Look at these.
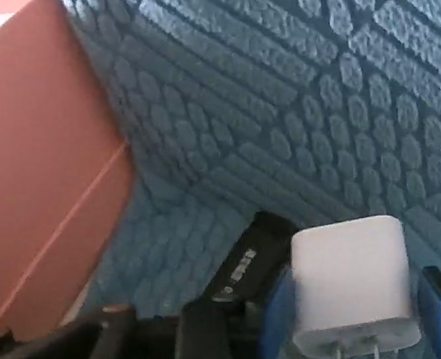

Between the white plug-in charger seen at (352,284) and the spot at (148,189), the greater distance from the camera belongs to the spot at (148,189).
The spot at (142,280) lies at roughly 22.9 centimeters from the camera.
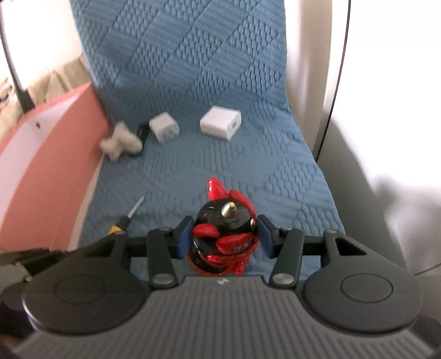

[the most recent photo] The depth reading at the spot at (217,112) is 34.9 centimeters.
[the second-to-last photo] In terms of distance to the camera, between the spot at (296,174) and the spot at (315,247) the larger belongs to the spot at (296,174).
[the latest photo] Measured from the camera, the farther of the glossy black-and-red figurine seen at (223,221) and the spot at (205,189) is the spot at (205,189).
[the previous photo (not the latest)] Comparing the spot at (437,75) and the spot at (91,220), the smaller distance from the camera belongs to the spot at (437,75).
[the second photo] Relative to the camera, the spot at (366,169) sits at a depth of 31.2 centimeters.
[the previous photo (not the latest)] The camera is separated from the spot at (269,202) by 21.3 centimeters.
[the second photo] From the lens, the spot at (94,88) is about 32.5 centimeters away.
